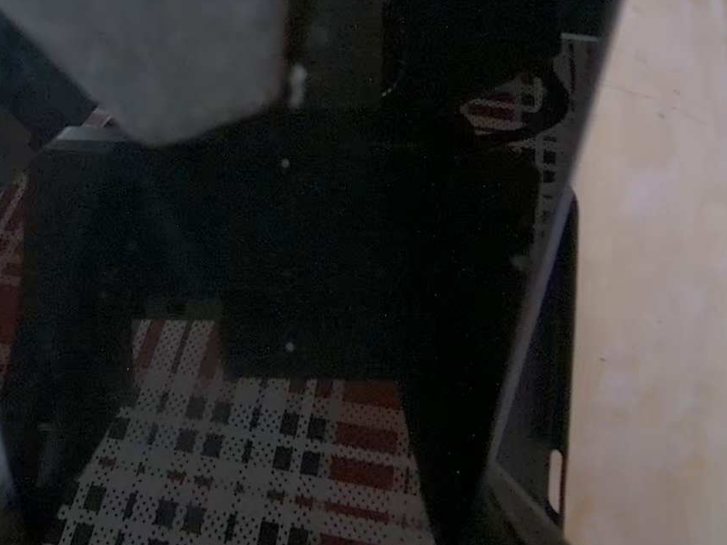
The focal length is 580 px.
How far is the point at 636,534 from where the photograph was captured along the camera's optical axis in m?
0.242

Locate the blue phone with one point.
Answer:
(296, 267)

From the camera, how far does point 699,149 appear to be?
0.235 m

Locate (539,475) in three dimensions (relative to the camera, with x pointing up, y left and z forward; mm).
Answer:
(-63, -56, 224)

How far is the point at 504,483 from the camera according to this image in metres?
0.091

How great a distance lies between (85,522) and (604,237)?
19.5cm

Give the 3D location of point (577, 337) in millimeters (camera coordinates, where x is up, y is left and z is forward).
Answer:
(-19, -71, 226)

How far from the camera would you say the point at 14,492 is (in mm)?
76

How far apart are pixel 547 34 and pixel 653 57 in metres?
0.191

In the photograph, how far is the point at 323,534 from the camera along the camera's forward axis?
84 mm

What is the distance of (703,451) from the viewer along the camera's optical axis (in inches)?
9.77

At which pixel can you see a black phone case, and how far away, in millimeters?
(554, 366), 219 millimeters

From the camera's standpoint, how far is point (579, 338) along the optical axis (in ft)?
0.741

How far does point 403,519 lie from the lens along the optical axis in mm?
86
